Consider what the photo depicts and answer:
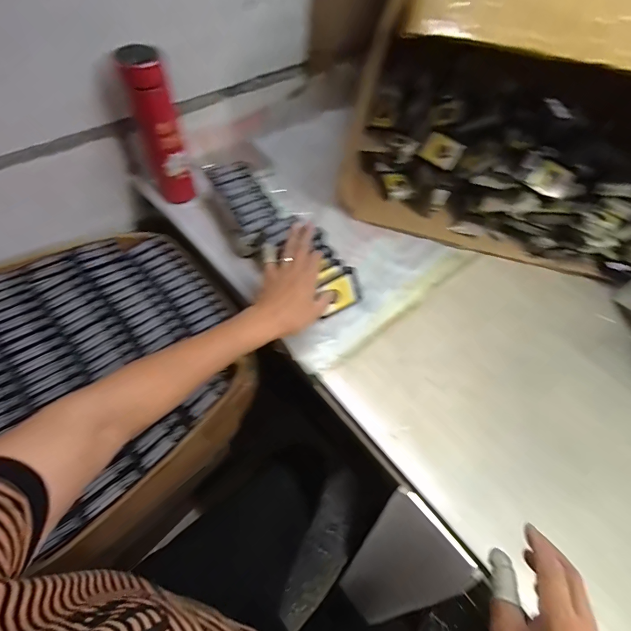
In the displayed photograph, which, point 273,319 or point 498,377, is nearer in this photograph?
point 273,319

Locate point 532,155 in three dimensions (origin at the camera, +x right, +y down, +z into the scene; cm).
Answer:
(37.4, -27.7, 60.6)

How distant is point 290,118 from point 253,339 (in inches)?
23.76

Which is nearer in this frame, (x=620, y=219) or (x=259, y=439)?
(x=620, y=219)

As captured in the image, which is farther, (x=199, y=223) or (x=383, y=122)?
(x=383, y=122)

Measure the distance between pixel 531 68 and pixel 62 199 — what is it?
3.311 feet

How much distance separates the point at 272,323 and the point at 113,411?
0.623 ft

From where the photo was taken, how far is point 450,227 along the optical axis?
2.196 feet

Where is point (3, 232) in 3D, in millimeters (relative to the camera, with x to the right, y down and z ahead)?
(-509, -136, 573)

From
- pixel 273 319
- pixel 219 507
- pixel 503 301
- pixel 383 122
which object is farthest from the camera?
pixel 219 507

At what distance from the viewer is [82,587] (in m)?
0.28

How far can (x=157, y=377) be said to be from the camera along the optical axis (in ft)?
1.23

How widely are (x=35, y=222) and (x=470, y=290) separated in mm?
739

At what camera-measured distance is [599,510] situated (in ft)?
1.42

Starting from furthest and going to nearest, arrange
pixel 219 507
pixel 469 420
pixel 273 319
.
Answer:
pixel 219 507 → pixel 469 420 → pixel 273 319

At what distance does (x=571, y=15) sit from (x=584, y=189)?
0.936 ft

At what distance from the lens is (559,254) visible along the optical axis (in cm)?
64.2

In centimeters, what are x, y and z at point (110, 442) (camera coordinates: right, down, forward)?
(-20.7, 12.9, 35.4)

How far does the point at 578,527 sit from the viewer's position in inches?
16.43

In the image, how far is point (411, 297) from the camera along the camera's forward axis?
584 mm

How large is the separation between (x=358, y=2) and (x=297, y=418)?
88.3cm

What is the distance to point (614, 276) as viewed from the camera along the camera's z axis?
631mm

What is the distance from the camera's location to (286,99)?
0.75m
